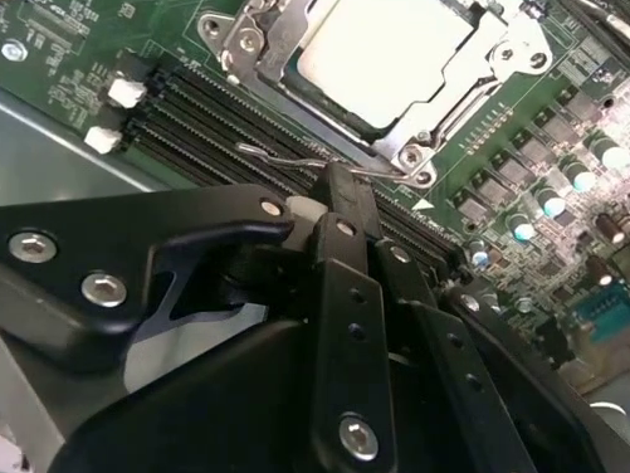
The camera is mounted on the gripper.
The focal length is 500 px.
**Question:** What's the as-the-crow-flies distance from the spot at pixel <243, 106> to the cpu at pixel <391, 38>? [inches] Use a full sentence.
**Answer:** A straight line from the spot at pixel <243, 106> to the cpu at pixel <391, 38> would be 2.2 in long.

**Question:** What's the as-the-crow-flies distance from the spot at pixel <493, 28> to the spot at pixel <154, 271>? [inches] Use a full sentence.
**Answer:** A straight line from the spot at pixel <493, 28> to the spot at pixel <154, 271> would be 5.2 in long.

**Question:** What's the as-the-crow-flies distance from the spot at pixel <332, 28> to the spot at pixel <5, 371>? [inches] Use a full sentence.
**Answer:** A straight line from the spot at pixel <332, 28> to the spot at pixel <5, 371> would be 5.2 in long.

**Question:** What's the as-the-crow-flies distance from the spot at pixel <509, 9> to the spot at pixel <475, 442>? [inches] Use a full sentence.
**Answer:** A straight line from the spot at pixel <509, 9> to the spot at pixel <475, 442> would be 5.5 in long.

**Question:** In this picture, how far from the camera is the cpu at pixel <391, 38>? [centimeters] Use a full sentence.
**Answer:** The cpu at pixel <391, 38> sits 15.7 cm from the camera.

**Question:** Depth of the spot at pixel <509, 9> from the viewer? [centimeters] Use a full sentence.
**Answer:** Measured from the camera, the spot at pixel <509, 9> is 15.7 cm away.

